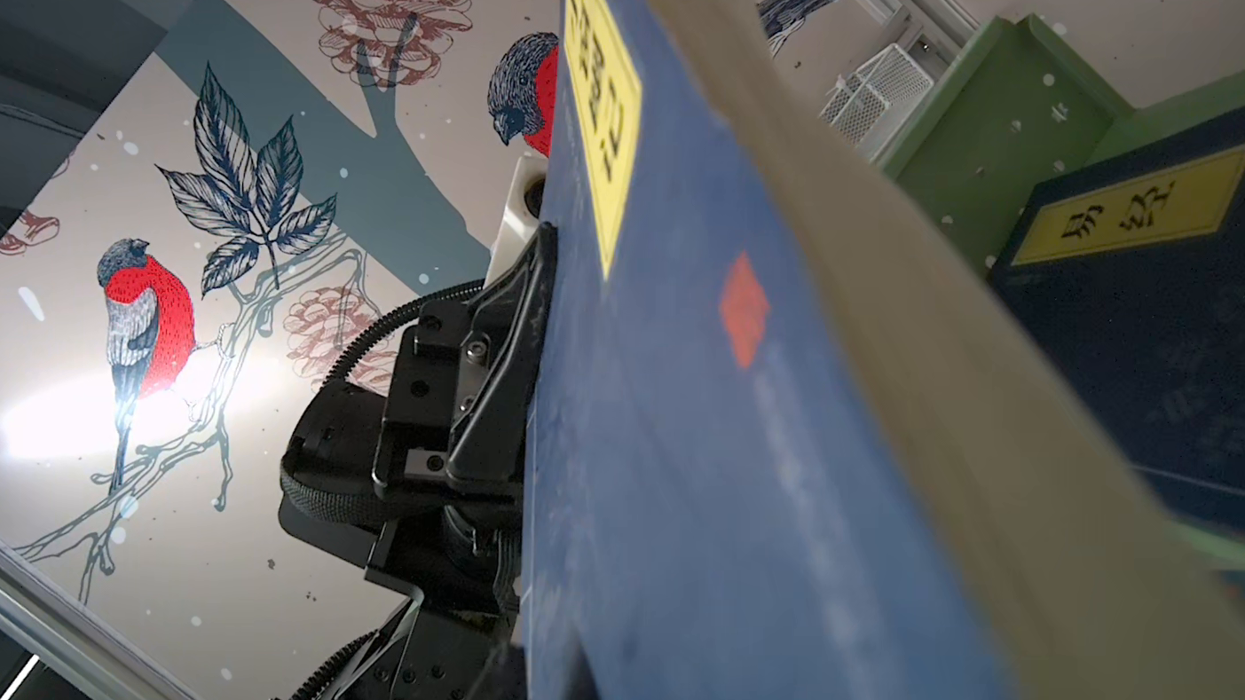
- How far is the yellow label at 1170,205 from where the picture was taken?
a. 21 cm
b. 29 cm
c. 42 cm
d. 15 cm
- a.
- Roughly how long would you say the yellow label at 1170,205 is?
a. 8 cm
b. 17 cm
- a.
